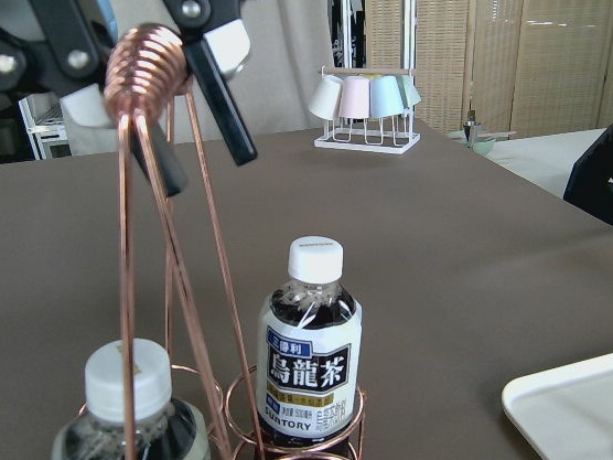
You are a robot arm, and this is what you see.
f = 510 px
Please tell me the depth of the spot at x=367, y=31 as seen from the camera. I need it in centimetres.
189.1 centimetres
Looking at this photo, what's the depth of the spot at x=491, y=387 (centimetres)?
47.0 centimetres
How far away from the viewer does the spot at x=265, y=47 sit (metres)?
1.873 metres
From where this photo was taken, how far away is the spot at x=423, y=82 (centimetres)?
186.8 centimetres
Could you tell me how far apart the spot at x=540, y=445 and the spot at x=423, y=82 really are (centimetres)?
164.6 centimetres
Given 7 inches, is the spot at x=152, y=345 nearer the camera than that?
No
